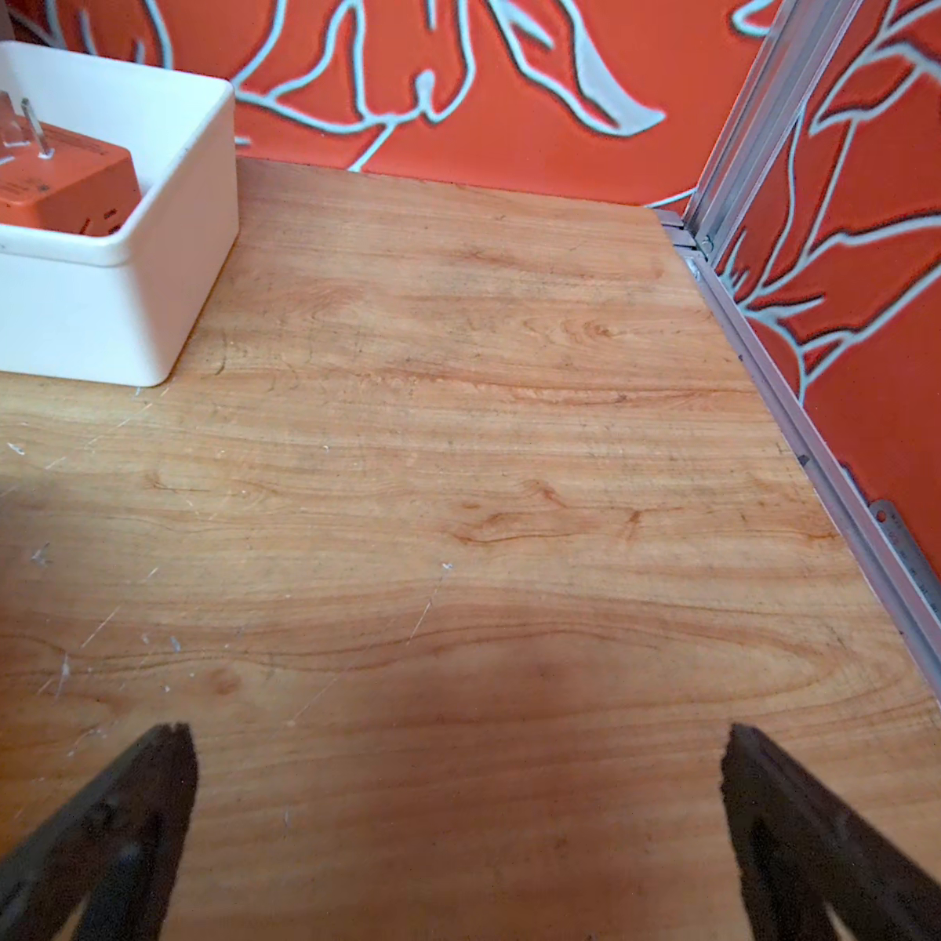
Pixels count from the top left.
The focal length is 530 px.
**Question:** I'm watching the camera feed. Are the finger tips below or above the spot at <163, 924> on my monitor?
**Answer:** above

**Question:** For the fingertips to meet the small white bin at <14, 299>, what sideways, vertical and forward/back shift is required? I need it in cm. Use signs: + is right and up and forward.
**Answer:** [-17.0, 5.1, 13.6]

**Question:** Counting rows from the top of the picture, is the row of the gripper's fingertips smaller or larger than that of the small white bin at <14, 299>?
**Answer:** larger

